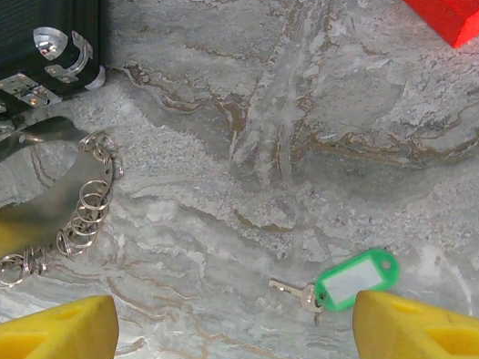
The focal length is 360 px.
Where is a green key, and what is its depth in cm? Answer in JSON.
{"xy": [372, 271], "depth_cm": 19.9}
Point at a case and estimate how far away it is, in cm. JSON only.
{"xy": [21, 16], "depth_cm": 25.0}
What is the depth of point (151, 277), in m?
0.241
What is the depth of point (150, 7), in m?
0.308
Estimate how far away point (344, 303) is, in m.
0.198
